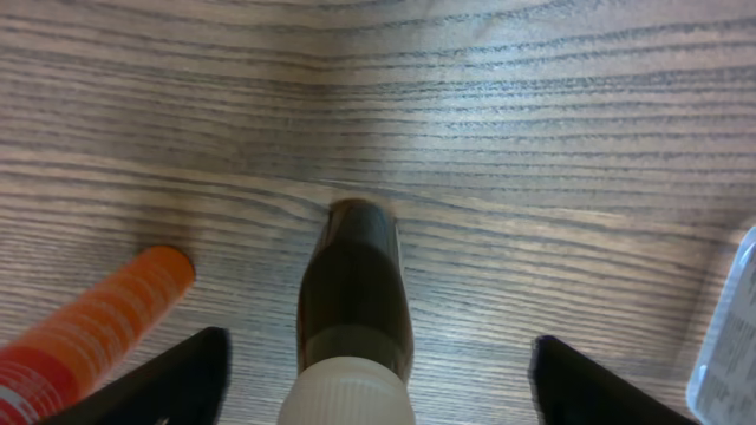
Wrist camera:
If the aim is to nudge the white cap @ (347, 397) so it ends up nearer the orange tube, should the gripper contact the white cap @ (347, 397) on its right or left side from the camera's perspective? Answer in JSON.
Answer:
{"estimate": "right"}
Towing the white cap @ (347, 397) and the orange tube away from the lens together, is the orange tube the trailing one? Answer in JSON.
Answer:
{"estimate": "no"}
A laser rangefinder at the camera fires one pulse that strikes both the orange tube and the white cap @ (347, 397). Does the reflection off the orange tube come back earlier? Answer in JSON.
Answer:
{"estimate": "no"}
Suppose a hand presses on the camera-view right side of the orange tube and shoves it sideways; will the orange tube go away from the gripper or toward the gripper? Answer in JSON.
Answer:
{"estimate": "away from the gripper"}
